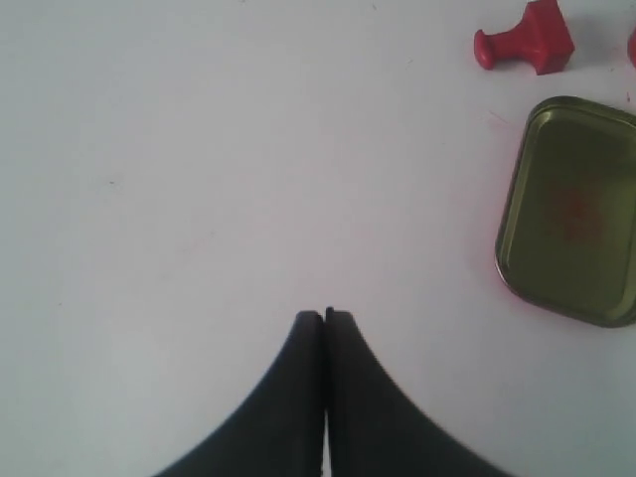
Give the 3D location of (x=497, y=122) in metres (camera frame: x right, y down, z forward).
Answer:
(0.115, -0.060, 0.313)

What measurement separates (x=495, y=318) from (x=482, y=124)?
123 mm

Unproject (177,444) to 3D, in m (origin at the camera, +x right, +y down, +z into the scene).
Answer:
(-0.068, 0.112, 0.242)

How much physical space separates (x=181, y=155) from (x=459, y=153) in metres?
0.172

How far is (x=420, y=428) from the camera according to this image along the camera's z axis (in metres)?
0.070

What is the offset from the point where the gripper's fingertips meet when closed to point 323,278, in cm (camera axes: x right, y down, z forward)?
(0.2, 0.3, 15.5)

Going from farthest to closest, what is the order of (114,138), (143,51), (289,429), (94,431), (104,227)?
(143,51), (114,138), (104,227), (94,431), (289,429)

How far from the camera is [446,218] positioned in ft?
0.949

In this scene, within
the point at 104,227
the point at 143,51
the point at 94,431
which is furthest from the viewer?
the point at 143,51

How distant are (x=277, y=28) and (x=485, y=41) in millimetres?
140

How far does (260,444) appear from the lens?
0.216 ft

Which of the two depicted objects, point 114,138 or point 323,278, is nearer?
point 323,278

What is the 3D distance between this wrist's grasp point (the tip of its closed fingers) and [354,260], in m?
0.160

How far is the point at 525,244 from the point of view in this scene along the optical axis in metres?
0.280

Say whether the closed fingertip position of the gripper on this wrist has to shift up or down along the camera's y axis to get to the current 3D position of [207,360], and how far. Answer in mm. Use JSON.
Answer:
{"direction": "down", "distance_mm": 43}

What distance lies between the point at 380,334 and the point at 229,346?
8.1 cm

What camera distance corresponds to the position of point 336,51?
334 mm

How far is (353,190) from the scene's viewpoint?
0.968 ft

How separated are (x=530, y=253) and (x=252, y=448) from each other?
249 mm

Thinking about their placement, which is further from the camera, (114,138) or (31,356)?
(114,138)

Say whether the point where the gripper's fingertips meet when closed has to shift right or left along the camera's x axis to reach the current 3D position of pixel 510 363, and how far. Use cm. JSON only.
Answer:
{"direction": "right", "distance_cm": 10.0}

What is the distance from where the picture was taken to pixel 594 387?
255mm

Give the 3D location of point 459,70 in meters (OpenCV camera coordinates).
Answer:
(0.096, -0.098, 0.329)

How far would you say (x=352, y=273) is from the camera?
276 millimetres

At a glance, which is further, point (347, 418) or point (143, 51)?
point (143, 51)

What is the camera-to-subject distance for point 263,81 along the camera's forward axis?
1.061 ft
